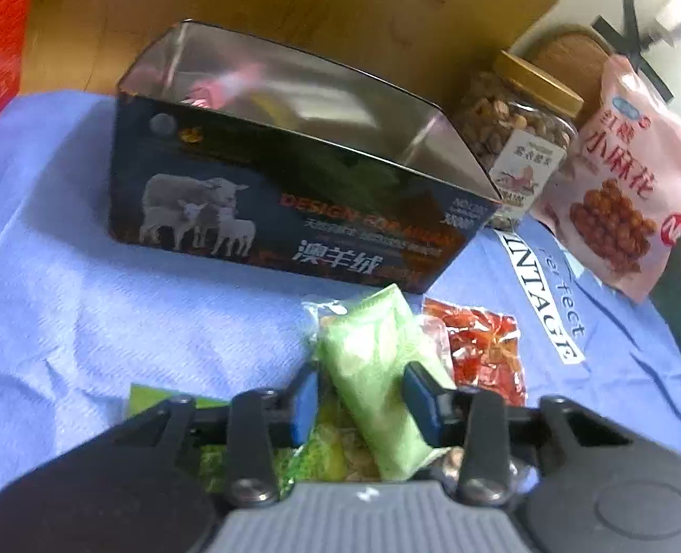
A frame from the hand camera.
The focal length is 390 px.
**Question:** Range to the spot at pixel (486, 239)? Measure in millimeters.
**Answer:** 336 millimeters

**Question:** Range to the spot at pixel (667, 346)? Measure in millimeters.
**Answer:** 379 millimeters

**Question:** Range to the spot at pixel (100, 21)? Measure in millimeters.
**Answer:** 213 millimeters

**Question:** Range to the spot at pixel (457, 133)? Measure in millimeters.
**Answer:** 259 millimeters

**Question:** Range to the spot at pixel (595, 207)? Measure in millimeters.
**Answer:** 365 millimeters

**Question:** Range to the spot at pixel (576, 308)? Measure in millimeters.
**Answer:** 322 millimeters

